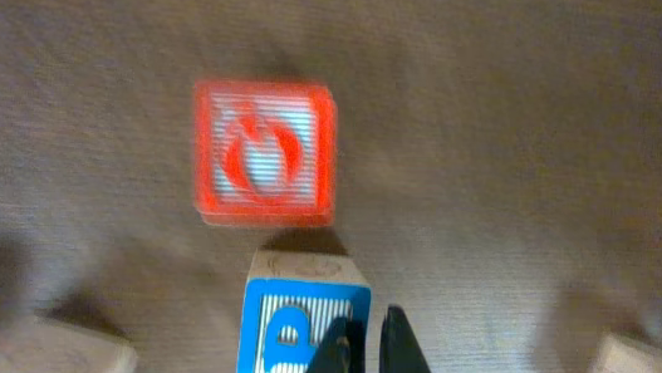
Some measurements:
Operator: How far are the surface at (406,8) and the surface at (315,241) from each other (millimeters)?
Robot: Approximately 78 millimeters.
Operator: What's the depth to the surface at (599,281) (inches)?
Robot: The depth is 5.5 inches.
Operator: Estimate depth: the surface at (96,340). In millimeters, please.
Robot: Looks like 118 millimeters.
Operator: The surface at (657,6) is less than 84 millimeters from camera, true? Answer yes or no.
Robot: no
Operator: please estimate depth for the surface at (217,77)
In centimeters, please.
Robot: Roughly 12.2 centimeters from the viewpoint.
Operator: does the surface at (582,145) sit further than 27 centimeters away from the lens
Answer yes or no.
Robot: no
